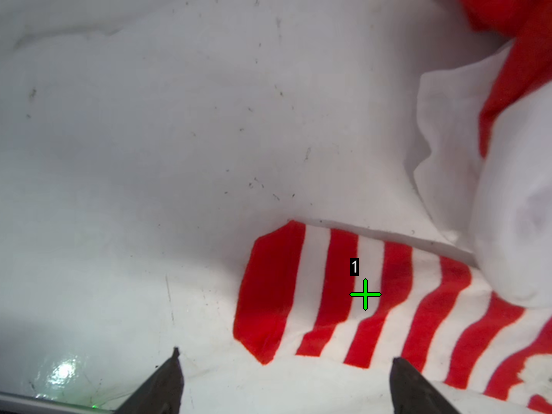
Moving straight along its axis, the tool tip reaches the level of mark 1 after 4.1 cm.
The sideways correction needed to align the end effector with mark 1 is 3.9 cm to the right.
